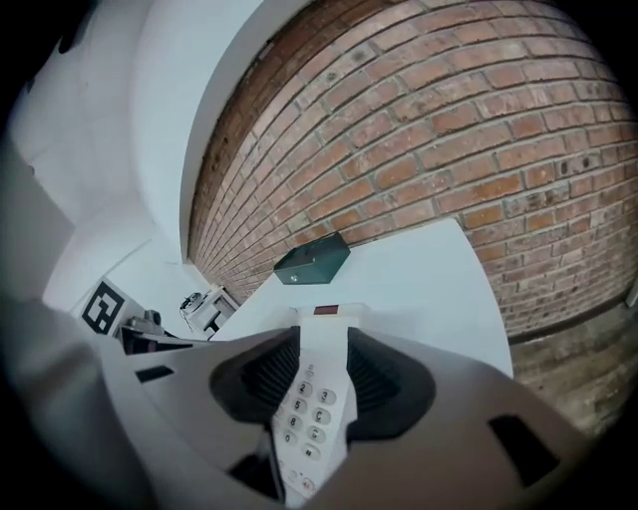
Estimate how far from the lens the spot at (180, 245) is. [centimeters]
135

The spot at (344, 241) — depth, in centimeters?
46

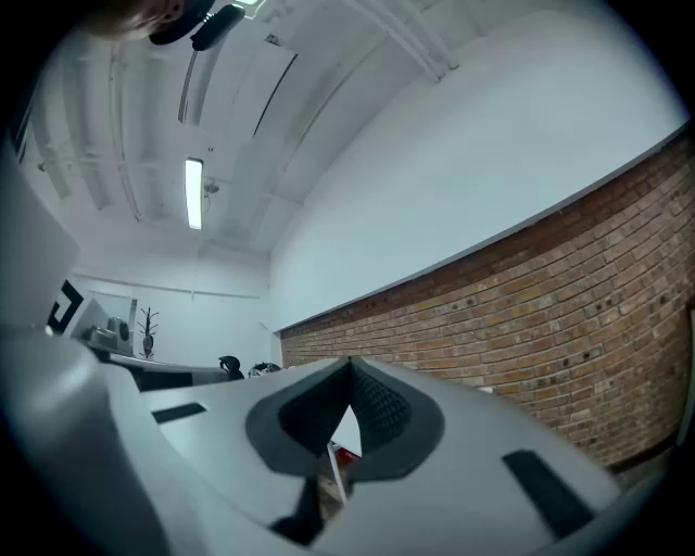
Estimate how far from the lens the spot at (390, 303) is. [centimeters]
115

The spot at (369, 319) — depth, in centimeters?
128

